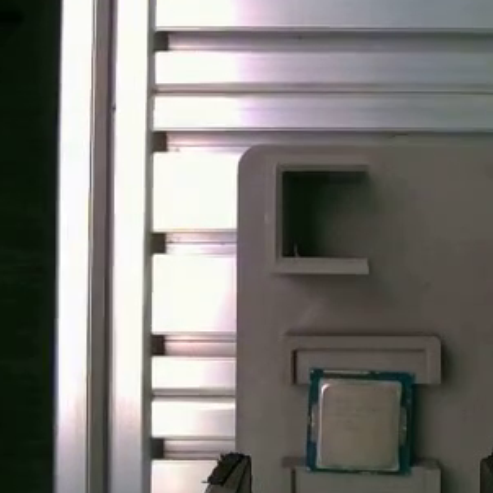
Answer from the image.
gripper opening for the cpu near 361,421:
1.5 in
